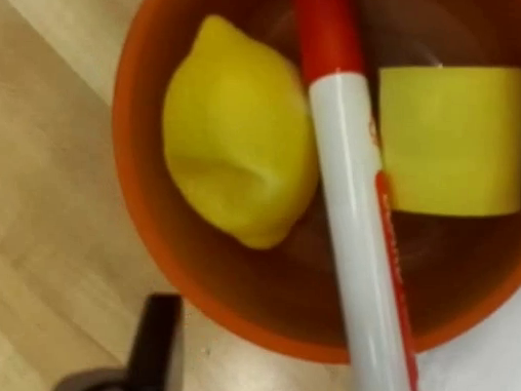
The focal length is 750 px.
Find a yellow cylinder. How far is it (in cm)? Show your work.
Position in the image: (455, 141)
Opposite edges: (454, 67), (454, 217)
Span in the image = 217 - 67 = 150 px
True span ≈ 3.7 cm
Distance from the camera = focal length · true span / span in the image = 750 · 3.7 / 150 = 18.5 cm
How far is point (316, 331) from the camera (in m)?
0.214
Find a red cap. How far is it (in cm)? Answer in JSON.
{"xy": [330, 20], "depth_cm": 19.9}
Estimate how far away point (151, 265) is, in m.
0.282
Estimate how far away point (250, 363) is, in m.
0.280
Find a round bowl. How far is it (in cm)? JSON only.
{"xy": [470, 282], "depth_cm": 21.1}
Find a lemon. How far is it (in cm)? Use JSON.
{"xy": [238, 133], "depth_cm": 19.8}
